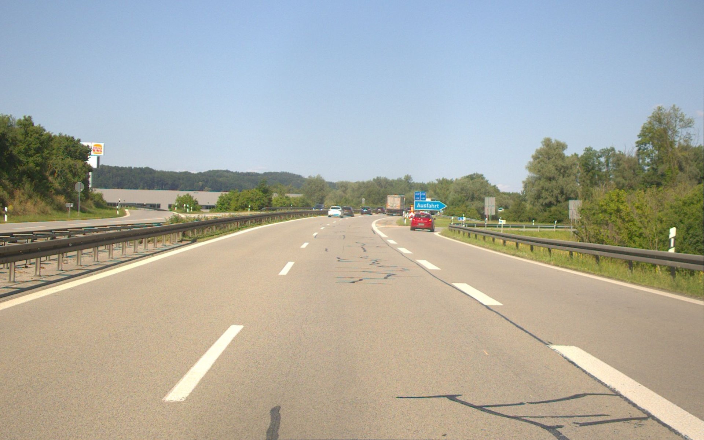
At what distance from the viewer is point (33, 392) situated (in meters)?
10.1

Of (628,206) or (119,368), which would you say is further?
(628,206)

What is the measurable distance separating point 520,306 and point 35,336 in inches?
334

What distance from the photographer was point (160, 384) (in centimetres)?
1064

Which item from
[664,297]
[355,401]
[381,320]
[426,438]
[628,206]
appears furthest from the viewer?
[628,206]

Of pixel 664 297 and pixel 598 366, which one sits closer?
pixel 598 366

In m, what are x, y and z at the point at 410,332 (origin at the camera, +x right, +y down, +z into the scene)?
(0.74, 1.42, 15.30)

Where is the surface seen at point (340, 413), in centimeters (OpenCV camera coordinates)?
(-7, 146, 933)

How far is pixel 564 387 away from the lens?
10870 mm

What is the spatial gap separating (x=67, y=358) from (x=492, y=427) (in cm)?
517

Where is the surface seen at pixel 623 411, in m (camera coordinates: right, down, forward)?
(2.09, 1.48, 9.56)

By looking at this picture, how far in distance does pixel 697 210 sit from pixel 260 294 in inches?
1622

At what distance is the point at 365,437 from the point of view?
27.6 ft

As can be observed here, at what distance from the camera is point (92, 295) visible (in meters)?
20.2

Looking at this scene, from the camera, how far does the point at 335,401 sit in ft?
32.7

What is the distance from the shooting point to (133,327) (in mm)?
15385

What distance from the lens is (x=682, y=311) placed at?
64.3ft

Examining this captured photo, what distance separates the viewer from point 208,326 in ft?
51.1

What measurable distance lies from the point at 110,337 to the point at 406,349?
3.39 metres

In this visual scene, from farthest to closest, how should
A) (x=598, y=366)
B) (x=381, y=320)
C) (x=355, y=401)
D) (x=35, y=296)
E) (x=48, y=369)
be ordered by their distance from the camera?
1. (x=35, y=296)
2. (x=381, y=320)
3. (x=598, y=366)
4. (x=48, y=369)
5. (x=355, y=401)

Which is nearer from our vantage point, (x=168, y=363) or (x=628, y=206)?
(x=168, y=363)

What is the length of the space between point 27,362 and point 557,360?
5.22 meters

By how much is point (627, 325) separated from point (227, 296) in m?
6.63
